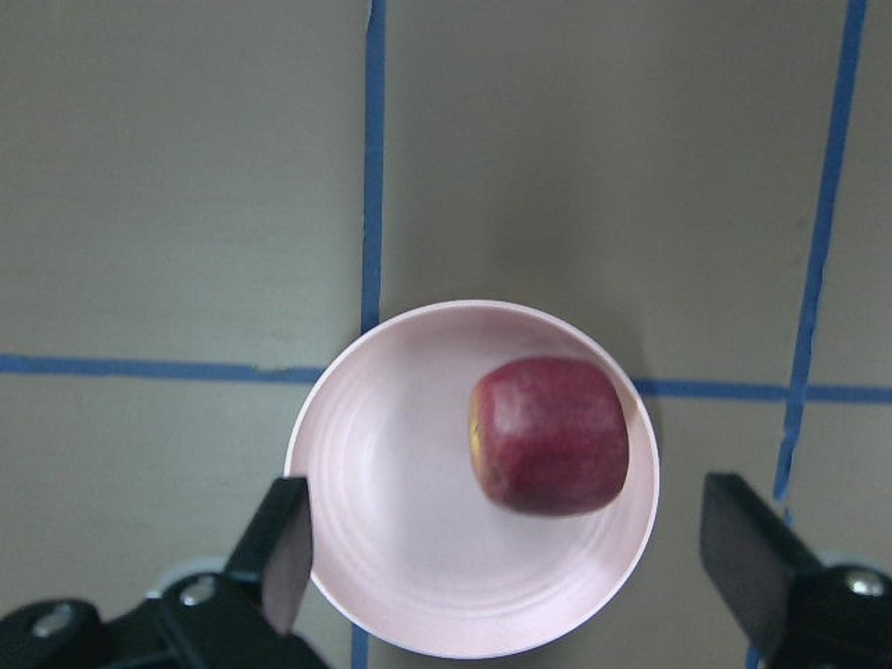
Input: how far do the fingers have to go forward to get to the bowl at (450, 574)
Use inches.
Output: Something like 7.6 in.
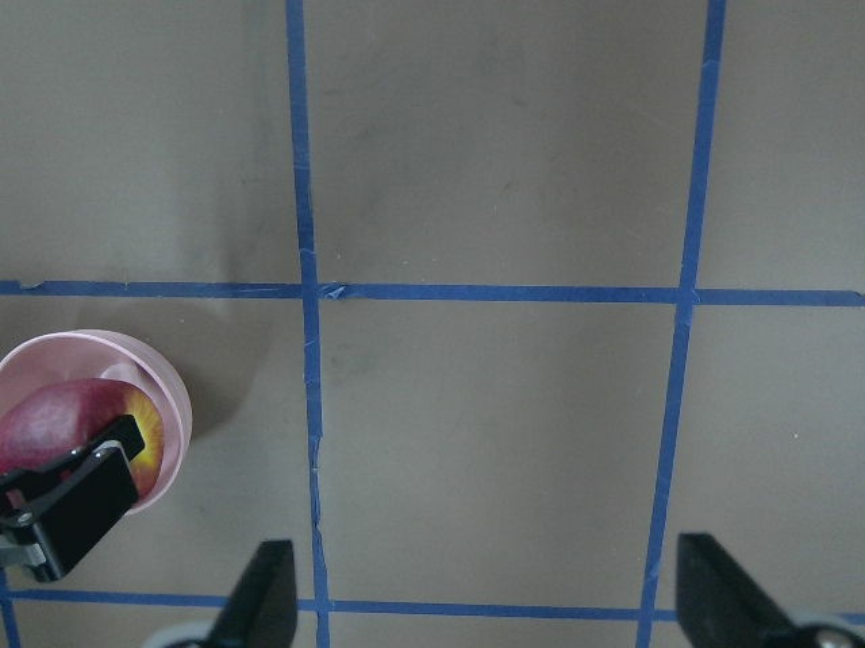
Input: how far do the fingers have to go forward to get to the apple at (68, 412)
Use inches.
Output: Something like 6.9 in.
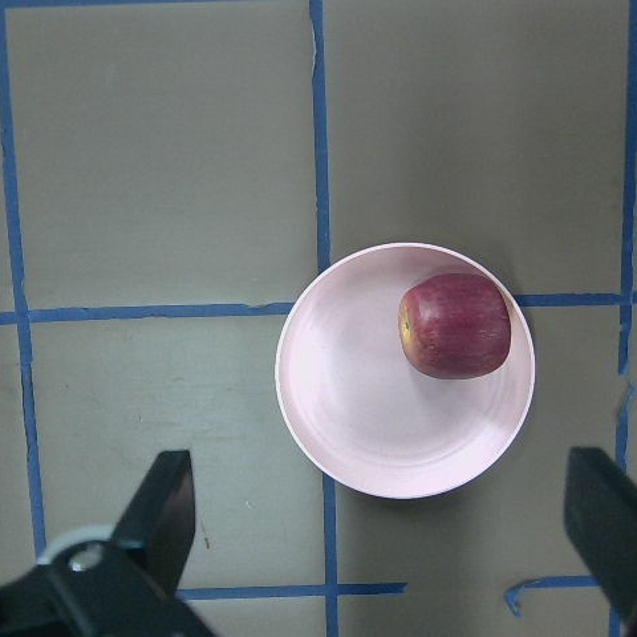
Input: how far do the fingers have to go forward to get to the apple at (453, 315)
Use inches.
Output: Something like 10.2 in.
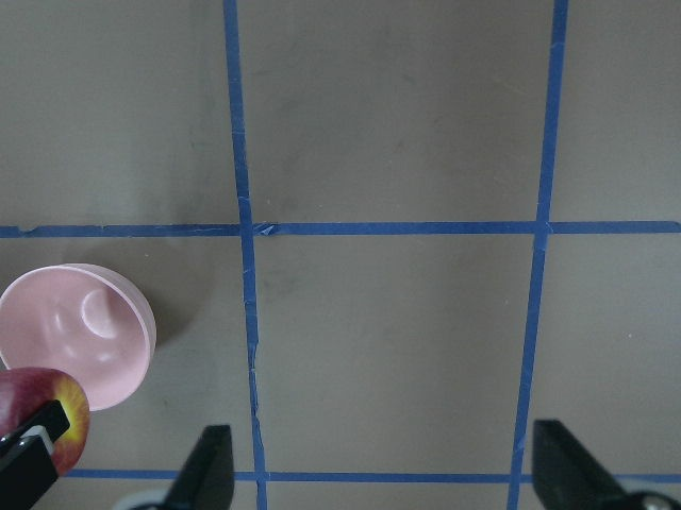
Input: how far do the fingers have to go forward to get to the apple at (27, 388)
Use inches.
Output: Something like 5.2 in.
